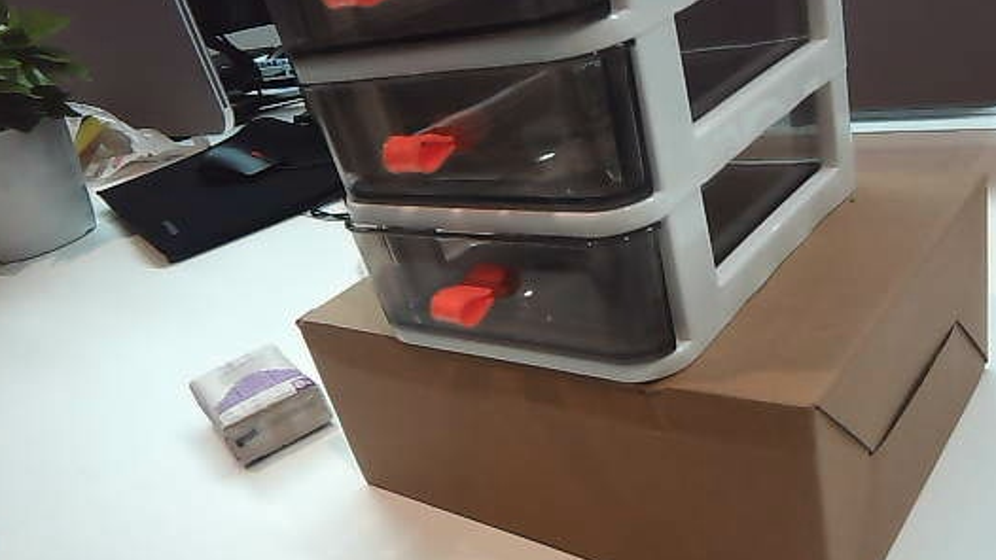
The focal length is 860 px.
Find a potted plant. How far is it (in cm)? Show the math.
Pixel: (17, 193)
Edge pixels: (21, 12), (21, 258)
Apparent size = 258 - 12 = 246 px
Actual size: about 25.9 cm
Depth = focal length * actual size / apparent size = 860 * 25.9 / 246 = 90.5 cm
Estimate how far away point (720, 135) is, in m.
0.27
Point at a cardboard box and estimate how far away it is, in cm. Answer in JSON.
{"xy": [750, 481], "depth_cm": 26.1}
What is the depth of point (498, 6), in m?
0.23
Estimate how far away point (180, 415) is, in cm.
53.1
